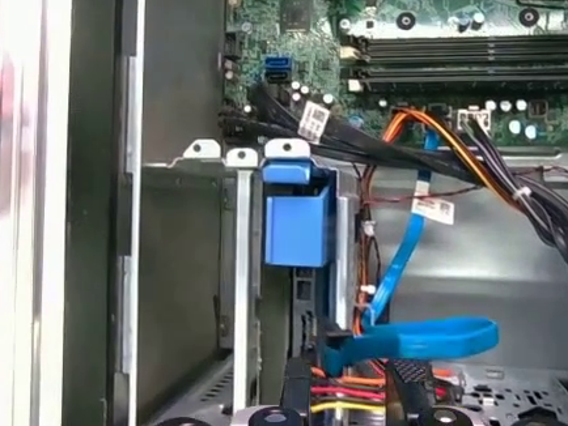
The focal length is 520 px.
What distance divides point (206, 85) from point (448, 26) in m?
0.155

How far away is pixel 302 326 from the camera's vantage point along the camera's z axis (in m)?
0.204

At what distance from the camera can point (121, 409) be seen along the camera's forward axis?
0.205 meters

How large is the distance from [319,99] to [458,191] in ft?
0.351

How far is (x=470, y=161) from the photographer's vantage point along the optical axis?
0.264 meters

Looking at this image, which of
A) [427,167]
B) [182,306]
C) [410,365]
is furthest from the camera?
[182,306]

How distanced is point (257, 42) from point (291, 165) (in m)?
0.177

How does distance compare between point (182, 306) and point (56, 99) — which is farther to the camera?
point (56, 99)

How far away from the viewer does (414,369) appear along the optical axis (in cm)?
14.0

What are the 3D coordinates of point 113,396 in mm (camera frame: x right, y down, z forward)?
(-64, 69, 203)

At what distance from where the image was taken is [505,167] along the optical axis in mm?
259

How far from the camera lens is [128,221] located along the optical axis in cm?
20.2

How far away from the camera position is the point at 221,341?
1.185ft

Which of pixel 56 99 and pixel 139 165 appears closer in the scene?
pixel 139 165

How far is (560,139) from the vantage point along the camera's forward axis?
302 millimetres

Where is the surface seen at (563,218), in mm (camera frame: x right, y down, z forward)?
(137, 3, 246)

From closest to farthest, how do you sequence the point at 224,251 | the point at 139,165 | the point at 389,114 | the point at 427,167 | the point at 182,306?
1. the point at 139,165
2. the point at 427,167
3. the point at 182,306
4. the point at 389,114
5. the point at 224,251

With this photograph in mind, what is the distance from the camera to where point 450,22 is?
31.4 centimetres

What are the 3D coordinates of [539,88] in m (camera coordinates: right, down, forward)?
(0.151, -0.074, 0.293)

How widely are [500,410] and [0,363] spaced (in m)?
0.363

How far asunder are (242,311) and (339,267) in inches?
1.64

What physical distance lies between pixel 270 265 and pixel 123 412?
0.257ft

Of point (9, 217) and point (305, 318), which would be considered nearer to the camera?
point (305, 318)
